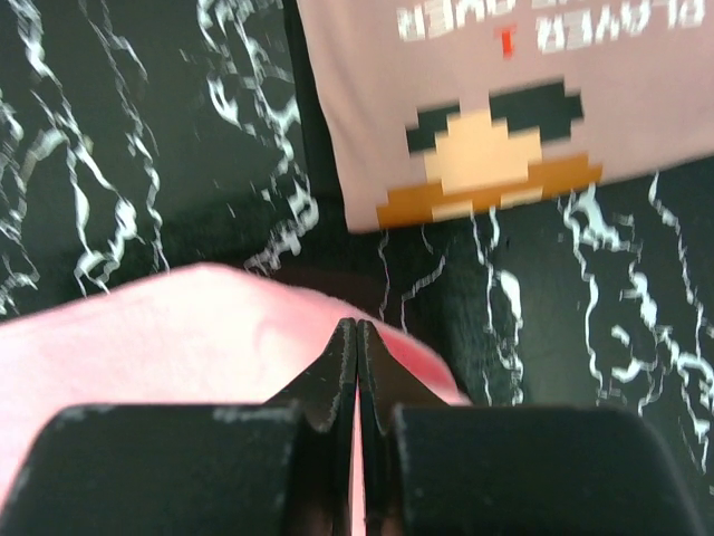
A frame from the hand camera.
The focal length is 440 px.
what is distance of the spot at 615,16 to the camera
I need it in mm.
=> Around 199 millimeters
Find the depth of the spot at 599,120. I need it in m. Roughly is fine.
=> Around 0.20 meters
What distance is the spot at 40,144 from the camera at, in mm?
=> Around 256 millimeters
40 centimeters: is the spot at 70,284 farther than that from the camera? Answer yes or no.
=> No
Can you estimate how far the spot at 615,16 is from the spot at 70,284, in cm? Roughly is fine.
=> Around 32 centimeters
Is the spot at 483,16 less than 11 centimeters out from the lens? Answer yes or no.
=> No
